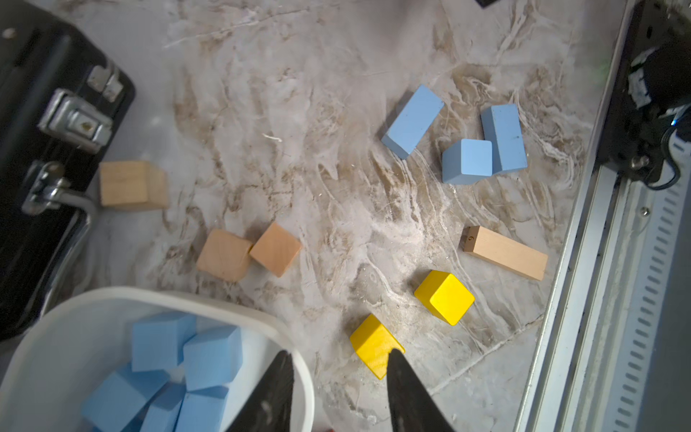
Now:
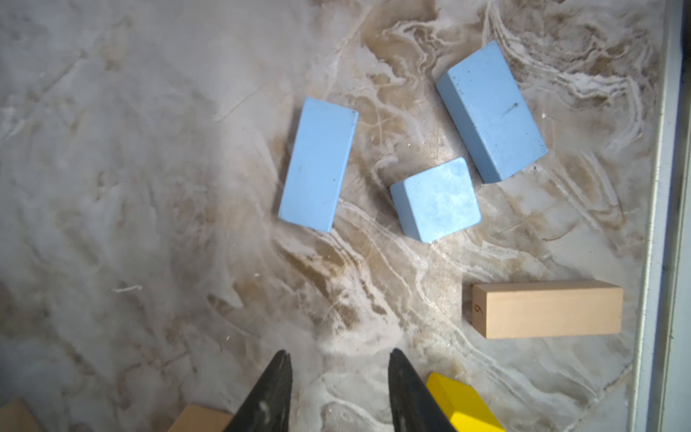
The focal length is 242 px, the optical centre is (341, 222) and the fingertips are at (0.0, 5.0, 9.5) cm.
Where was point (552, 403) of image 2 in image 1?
[495, 321]
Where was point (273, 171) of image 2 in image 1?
[384, 115]
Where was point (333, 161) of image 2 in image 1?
[424, 120]
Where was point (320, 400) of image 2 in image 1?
[360, 259]
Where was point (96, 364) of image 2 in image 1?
[228, 173]
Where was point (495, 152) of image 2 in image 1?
[502, 155]
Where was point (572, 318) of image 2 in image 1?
[519, 260]
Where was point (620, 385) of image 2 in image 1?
[535, 326]
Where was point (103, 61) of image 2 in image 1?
[317, 17]
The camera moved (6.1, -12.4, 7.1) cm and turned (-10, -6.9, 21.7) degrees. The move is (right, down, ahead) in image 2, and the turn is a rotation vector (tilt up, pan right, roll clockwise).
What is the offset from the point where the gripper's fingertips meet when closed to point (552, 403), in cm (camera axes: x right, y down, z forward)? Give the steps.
Match in image 1: (495, 321)
Lens distortion: small
Without the rotation = (495, 321) rotated by (10, 6.9, -21.7) degrees = (553, 211)
Shift in y = 211 - 403 = -192 px
Pixels from centre = 211 - 222 = -11 px
Depth = (focal length × move down - pixels from centre × move ahead) / shift = (242 × (-12.4) - (-11) × 7.1) / (-192) = (-3000.8 - (-78.1)) / (-192) = -2922.7 / (-192) = 15.2 cm
Right of the camera ≈ 13.3 cm
Down from the camera ≈ 10.6 cm
From the fingertips = (right, down, depth) - fingertips = (13.3, 10.6, 15.2) - (0.0, 5.0, 9.5) = (13.3, 5.6, 5.7) cm
Between the fingers? no
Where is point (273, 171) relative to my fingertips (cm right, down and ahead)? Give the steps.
Match in image 1: (384, 115)
Lens distortion: small
Without the rotation = (384, 115) rotated by (10, 6.9, -21.7) degrees = (363, 42)
Shift in y = 42 - 171 = -129 px
Pixels from centre = 42 - 222 = -180 px
Depth = (focal length × move down - pixels from centre × move ahead) / shift = (242 × (-12.4) - (-180) × 7.1) / (-129) = (-3000.8 - (-1278)) / (-129) = -1722.8 / (-129) = 13.4 cm
Right of the camera ≈ -3.8 cm
Down from the camera ≈ -2.6 cm
From the fingertips = (right, down, depth) - fingertips = (-3.8, -2.6, 13.4) - (0.0, 5.0, 9.5) = (-3.8, -7.6, 3.9) cm
Between the fingers? no
